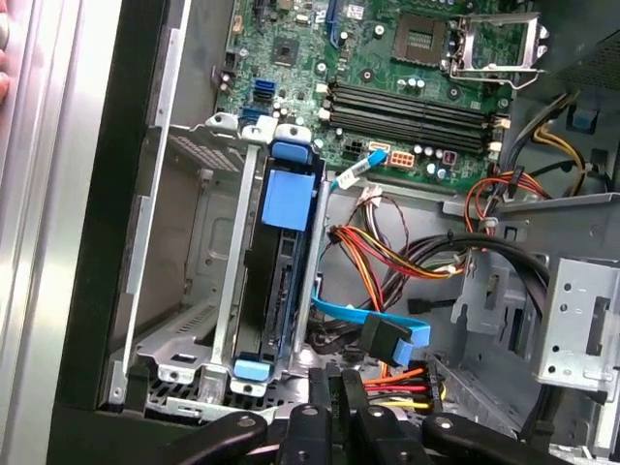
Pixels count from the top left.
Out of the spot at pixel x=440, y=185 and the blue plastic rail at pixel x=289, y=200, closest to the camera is the blue plastic rail at pixel x=289, y=200.
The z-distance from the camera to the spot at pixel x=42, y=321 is 13.3 in.
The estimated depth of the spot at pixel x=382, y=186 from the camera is 13.1 in.
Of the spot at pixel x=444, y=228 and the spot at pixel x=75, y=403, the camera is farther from the spot at pixel x=444, y=228.
